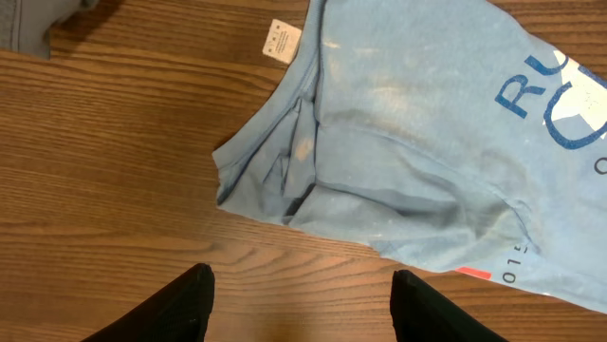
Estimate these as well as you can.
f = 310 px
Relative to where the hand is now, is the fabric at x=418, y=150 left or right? Right, judging by the image.
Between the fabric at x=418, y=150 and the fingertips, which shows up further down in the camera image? The fingertips are further down in the camera image.
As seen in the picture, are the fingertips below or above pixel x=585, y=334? The fingertips appear above pixel x=585, y=334 in the picture.
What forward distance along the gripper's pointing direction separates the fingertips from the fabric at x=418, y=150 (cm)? Around 17.2cm forward.
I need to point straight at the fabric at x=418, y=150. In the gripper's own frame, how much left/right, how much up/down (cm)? Go 9.7cm right and 2.7cm down.
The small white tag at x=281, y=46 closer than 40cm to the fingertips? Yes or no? Yes
